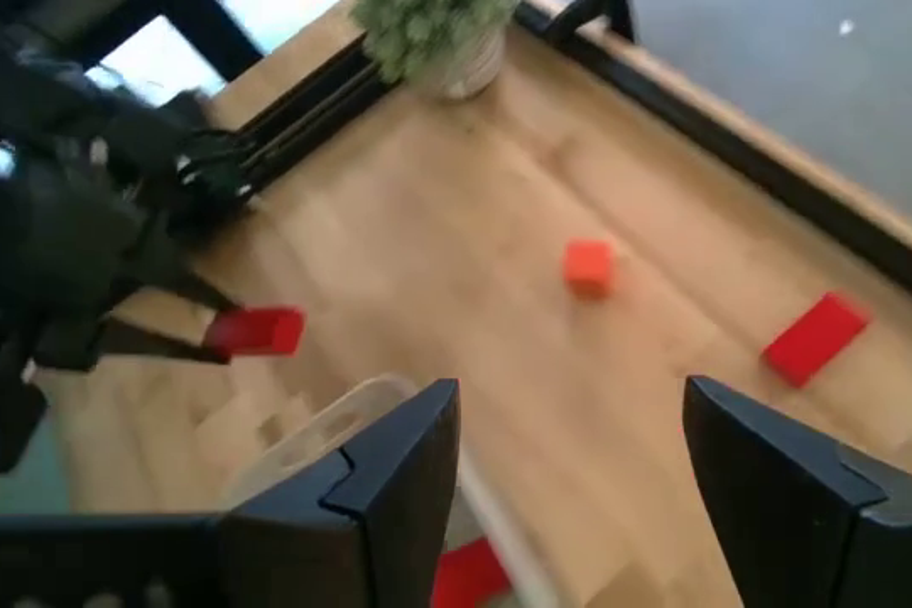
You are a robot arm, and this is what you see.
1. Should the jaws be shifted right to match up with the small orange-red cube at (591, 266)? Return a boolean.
true
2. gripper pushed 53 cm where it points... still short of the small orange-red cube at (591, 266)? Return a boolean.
false
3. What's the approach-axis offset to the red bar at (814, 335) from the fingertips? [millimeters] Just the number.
213
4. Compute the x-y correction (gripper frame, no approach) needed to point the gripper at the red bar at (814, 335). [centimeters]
right by 16.8; down by 7.9
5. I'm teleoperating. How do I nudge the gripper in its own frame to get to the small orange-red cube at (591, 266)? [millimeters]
right by 35; down by 51; forward by 266
